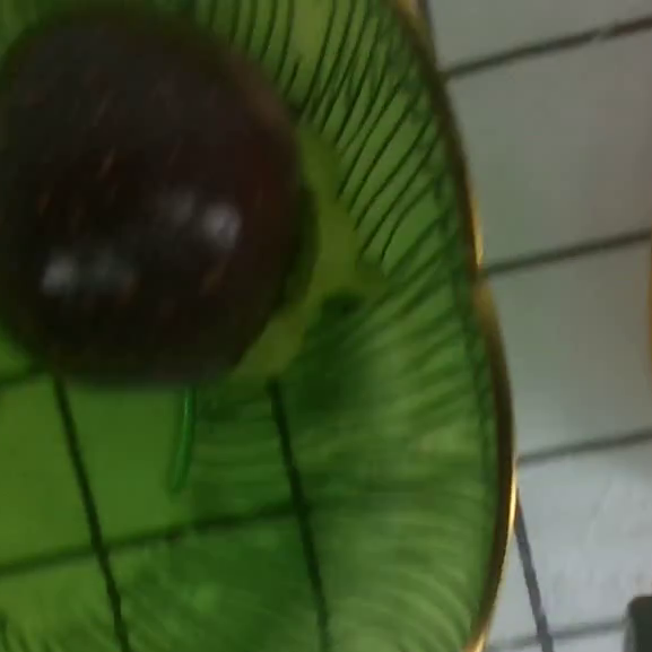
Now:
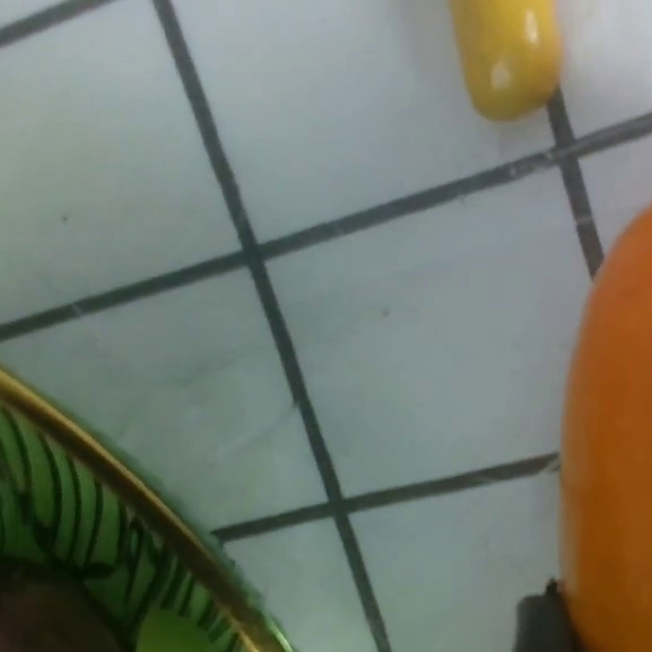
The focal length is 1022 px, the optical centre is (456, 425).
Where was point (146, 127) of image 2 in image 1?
out of view
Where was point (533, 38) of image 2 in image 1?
out of view
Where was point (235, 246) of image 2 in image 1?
out of view
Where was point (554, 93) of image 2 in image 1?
out of view
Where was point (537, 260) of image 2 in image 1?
out of view
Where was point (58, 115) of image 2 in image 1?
out of view
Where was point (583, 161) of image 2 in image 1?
out of view
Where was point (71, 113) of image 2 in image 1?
out of view
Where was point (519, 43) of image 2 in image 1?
out of view
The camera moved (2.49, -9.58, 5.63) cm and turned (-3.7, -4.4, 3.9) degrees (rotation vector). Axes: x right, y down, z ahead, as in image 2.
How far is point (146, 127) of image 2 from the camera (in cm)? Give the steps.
Same point in image 1: out of view, so can't triangulate
Estimated depth ≈ 15.1 cm
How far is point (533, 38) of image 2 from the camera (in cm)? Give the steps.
Same point in image 1: out of view, so can't triangulate
Estimated depth ≈ 13.6 cm
